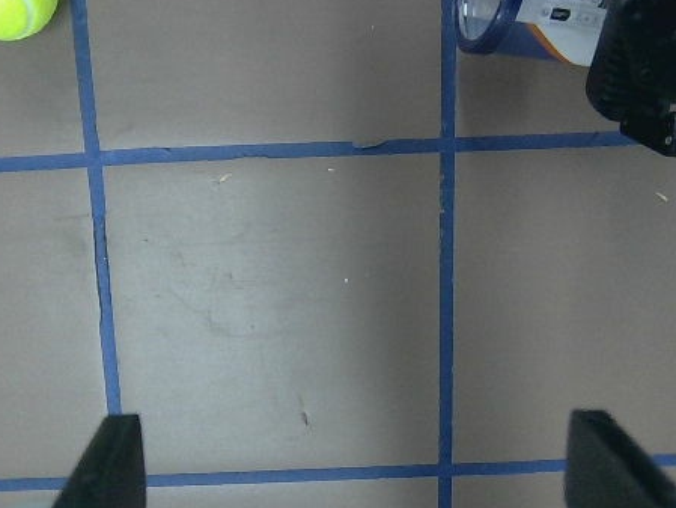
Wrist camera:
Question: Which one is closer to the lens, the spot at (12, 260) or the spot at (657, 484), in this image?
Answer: the spot at (657, 484)

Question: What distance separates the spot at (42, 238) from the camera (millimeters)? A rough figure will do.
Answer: 476 millimetres

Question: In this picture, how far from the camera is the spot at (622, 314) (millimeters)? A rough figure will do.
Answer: 510 millimetres

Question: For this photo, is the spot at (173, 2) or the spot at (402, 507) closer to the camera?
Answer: the spot at (173, 2)

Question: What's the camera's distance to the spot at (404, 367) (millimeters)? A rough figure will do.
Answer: 509 millimetres

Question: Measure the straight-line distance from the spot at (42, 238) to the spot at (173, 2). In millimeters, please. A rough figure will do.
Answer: 182 millimetres

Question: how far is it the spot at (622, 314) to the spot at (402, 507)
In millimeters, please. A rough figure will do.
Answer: 213 millimetres

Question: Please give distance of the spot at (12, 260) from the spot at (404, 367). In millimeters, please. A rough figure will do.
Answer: 285 millimetres

